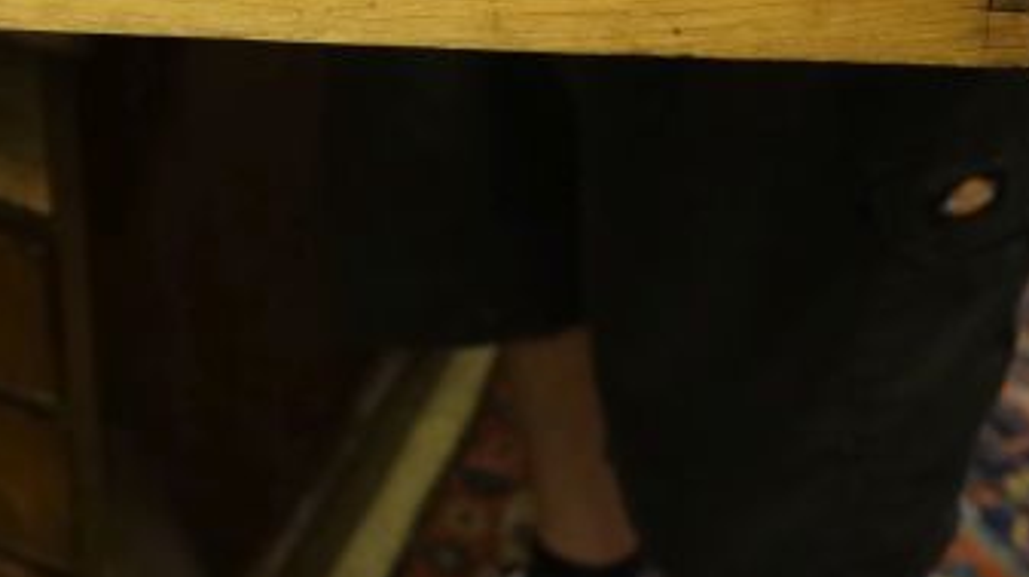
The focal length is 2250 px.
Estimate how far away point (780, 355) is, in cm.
104.5
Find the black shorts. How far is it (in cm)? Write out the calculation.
Location: (719, 285)
Edges: (328, 114), (993, 401)
Span in the image = √((993 - 328)² + (401 - 114)²) = 724 px
Real span ≈ 34.2 cm
Distance from the camera = focal length · real span / span in the image = 2250 · 34.2 / 724 = 106.3 cm
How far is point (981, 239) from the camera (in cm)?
99.5
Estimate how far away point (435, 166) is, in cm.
117.7
